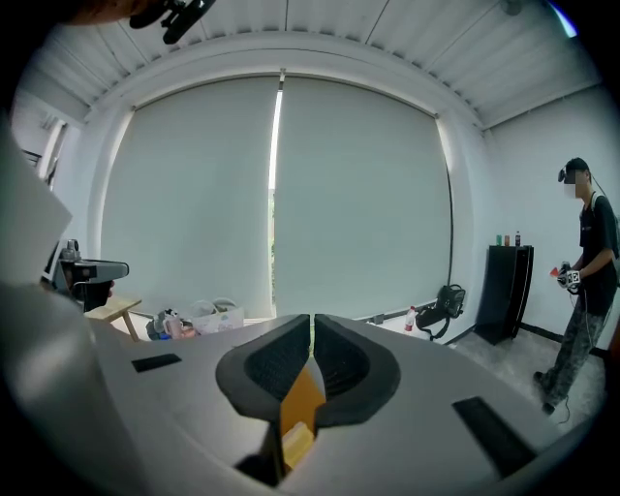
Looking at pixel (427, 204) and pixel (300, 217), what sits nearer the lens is pixel (300, 217).
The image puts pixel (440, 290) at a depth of 115.8cm.
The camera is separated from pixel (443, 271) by 115.3cm.
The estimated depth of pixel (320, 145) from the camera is 90.8cm.
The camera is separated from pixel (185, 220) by 81.3cm.
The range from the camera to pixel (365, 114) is 94.8cm.
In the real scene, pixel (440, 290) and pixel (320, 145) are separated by 169.1cm, point to point.
